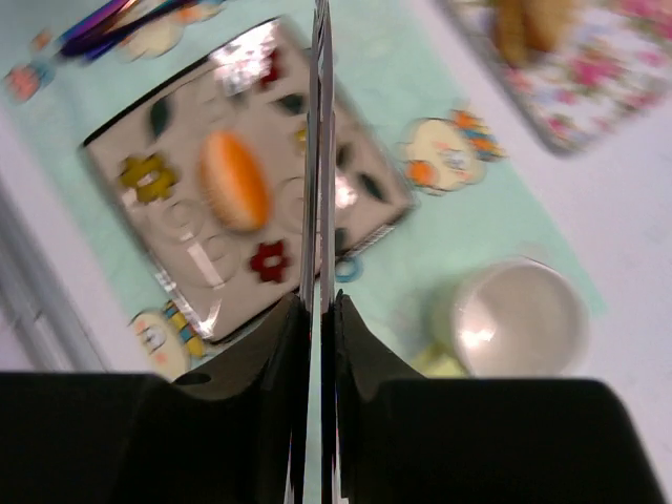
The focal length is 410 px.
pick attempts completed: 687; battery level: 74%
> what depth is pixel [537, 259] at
Depth: 36.0 cm.
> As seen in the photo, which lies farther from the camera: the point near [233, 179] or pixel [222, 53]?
Pixel [222, 53] is farther.
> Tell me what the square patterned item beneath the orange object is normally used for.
It is normally used for holding or serving things such as food.
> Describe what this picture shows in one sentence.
A dark gripper reaches over a table with a pale green cartoon-print covering, a square patterned tray holding an orange object, a white cup and another patterned tray.
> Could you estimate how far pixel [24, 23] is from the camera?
It's about 37.5 cm away.
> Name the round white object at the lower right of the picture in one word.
Cup
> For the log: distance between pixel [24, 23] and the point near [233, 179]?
Around 27.0 cm.
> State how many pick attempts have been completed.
687 pick attempts
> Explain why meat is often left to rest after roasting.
Resting lets the juices settle back through the meat so that it stays moist when cut.
